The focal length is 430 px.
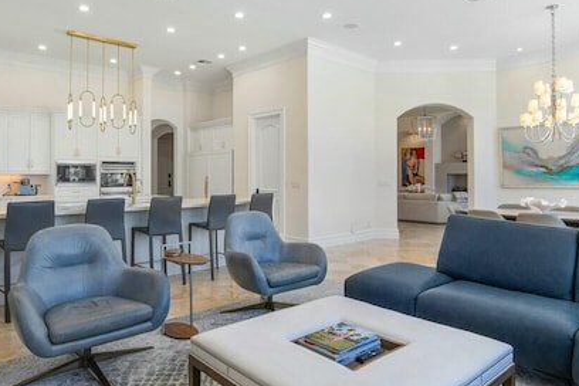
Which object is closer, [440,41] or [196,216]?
[196,216]

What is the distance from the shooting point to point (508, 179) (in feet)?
25.5

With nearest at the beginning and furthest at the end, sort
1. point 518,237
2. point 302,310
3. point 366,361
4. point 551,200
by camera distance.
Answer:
point 366,361
point 302,310
point 518,237
point 551,200

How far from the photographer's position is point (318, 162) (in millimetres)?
6897

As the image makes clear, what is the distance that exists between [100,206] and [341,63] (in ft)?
15.6

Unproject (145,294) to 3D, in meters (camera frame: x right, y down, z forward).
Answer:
(-0.89, 0.62, 2.64)

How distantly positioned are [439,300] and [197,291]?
2.50m

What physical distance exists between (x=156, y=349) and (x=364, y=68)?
246 inches

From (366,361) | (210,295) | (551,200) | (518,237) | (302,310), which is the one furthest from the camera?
(551,200)

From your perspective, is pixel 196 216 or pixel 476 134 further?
pixel 476 134

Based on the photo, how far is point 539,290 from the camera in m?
2.81

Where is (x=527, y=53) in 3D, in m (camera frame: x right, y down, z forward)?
(4.03, -2.37, 7.41)

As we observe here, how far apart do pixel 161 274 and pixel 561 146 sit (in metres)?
7.21

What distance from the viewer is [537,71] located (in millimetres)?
7462

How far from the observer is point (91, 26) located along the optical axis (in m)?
5.96

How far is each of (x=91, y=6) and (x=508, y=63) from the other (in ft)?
22.2

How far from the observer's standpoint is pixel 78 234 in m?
2.79

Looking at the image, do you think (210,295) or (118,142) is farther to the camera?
(118,142)

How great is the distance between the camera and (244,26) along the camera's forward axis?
238 inches

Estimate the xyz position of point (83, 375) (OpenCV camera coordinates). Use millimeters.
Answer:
(-1223, 1079, 2534)

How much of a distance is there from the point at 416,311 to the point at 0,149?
6913 millimetres

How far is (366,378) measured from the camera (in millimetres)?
1625

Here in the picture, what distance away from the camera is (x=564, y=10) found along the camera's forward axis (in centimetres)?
565
